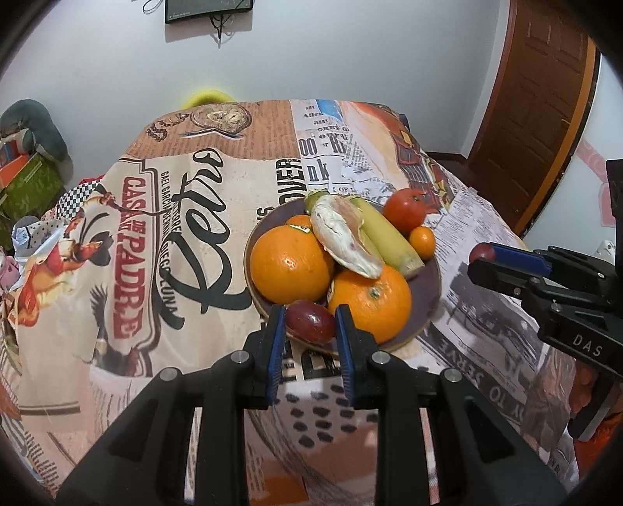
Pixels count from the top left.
**Question:** If I'm looking through this camera, how far away is the dark red oval grape at pixel [310, 320]?
A) 11 cm B) 20 cm C) 36 cm
**Answer:** A

**Question:** How far does the camera sit from pixel [274, 122]?
A) 77 cm B) 136 cm C) 44 cm
**Answer:** C

**Question:** Given pixel [417, 108] and the dark round fruit plate at pixel [425, 308], return the one farther from the camera.
A) pixel [417, 108] B) the dark round fruit plate at pixel [425, 308]
**Answer:** A

**Question:** Which is farther out, pixel [444, 219] or pixel [124, 355]?
A) pixel [124, 355] B) pixel [444, 219]
**Answer:** B

**Question:** Measure pixel [444, 219] to the dark round fruit plate at pixel [425, 308], straight line.
A) 17 cm B) 10 cm
**Answer:** A

**Question:** Find the distance between pixel [191, 393] and the camera.
A) 3 cm B) 6 cm C) 11 cm D) 2 cm
**Answer:** B

**Question:** Answer this for the image: pixel [370, 238] closer to the camera than pixel [483, 245]?
A) No B) Yes
**Answer:** A

